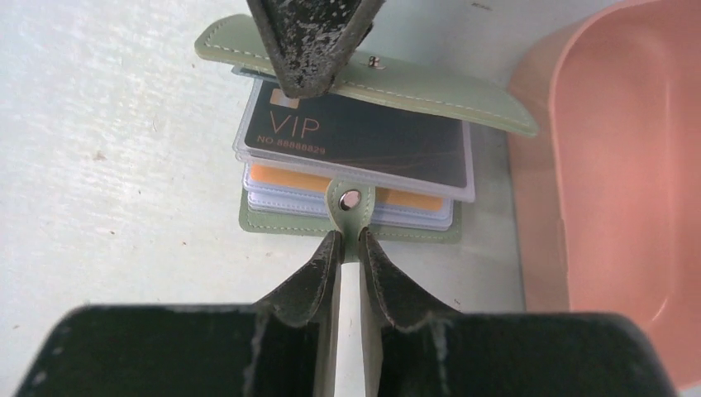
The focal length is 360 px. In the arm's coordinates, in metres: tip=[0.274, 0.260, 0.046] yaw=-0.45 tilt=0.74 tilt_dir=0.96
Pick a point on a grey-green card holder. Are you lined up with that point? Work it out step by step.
Grey-green card holder: pixel (273, 222)
Going straight down, the gripper lands at: (340, 220)
Error right in the picture ~ -0.033 m
Error up in the picture ~ 0.005 m
Picture right, in the arm's axes = (cos(yaw), sin(yaw)) = (cos(-0.45), sin(-0.45)) = (0.900, -0.435)
Picture up, in the arm's axes = (-sin(yaw), cos(yaw)) = (0.435, 0.900)
Move = error right * picture right + error up * picture up = -0.033 * (0.900, -0.435) + 0.005 * (0.435, 0.900) = (-0.028, 0.019) m
Goal = tip + move = (0.274, 0.260) + (-0.028, 0.019) = (0.246, 0.279) m
Distance to move = sqrt((-0.028)**2 + 0.019**2) = 0.034 m
Lined up (within 0.02 m)? 0.034 >= 0.02, so no
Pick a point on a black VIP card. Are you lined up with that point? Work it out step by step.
Black VIP card: pixel (355, 132)
Going straight down, the gripper lands at: (340, 220)
Error right in the picture ~ 0.001 m
Error up in the picture ~ 0.044 m
Picture right, in the arm's axes = (cos(yaw), sin(yaw)) = (cos(-0.45), sin(-0.45)) = (0.900, -0.435)
Picture up, in the arm's axes = (-sin(yaw), cos(yaw)) = (0.435, 0.900)
Move = error right * picture right + error up * picture up = 0.001 * (0.900, -0.435) + 0.044 * (0.435, 0.900) = (0.020, 0.039) m
Goal = tip + move = (0.274, 0.260) + (0.020, 0.039) = (0.294, 0.299) m
Distance to move = sqrt(0.020**2 + 0.039**2) = 0.044 m
Lined up (within 0.02 m)? 0.044 >= 0.02, so no
